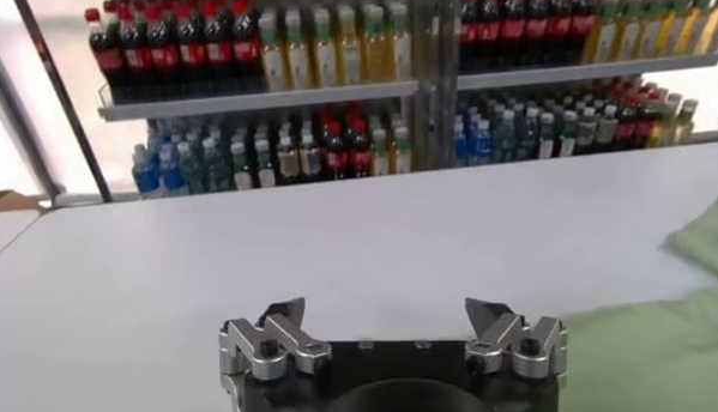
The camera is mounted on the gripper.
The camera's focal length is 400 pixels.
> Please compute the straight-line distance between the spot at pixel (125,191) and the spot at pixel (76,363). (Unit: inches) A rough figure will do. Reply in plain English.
Roughly 65 in.
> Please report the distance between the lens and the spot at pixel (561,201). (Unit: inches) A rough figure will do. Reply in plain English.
Its depth is about 17 in.
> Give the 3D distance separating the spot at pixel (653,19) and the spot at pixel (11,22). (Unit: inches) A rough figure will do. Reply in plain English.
Straight line: 86 in.
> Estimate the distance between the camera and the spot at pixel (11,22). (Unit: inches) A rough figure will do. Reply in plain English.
58 in or so.
